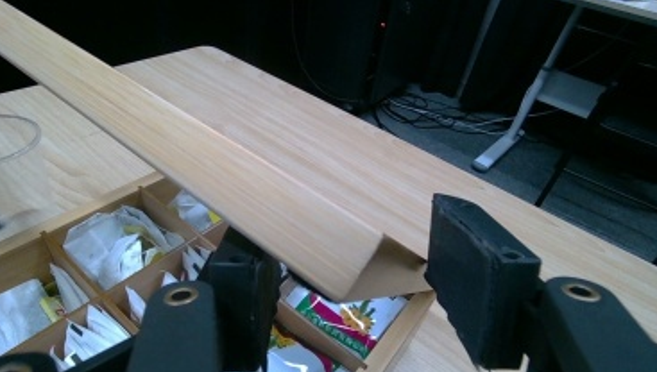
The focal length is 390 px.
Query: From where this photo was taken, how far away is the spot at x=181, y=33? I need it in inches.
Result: 53.9in.
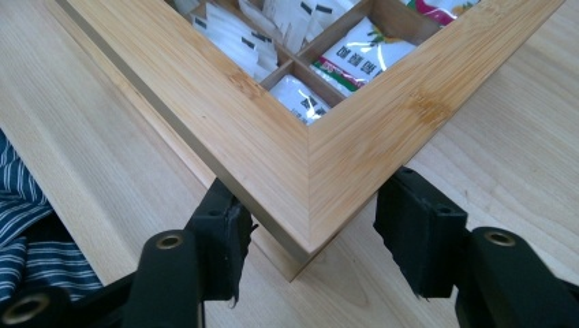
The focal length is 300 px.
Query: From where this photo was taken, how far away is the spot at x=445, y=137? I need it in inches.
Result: 8.6in.
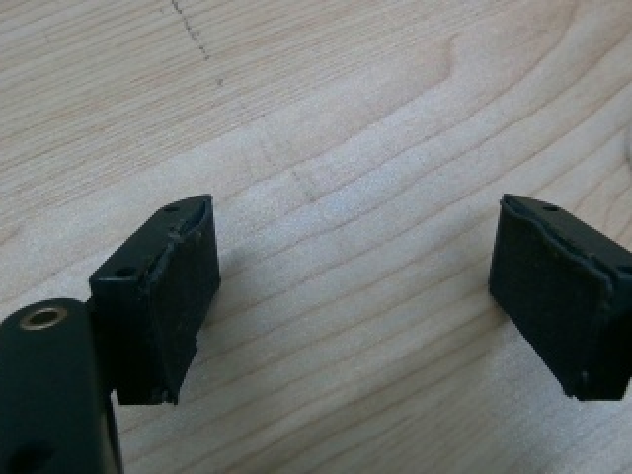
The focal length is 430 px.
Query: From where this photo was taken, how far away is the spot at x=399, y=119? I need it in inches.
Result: 4.8in.
